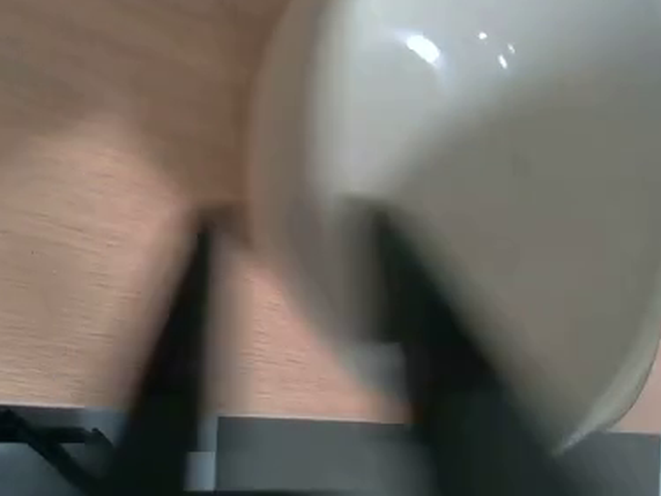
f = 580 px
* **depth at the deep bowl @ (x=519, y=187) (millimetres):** 191
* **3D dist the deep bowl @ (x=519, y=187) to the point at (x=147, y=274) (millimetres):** 119
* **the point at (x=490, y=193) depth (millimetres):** 190
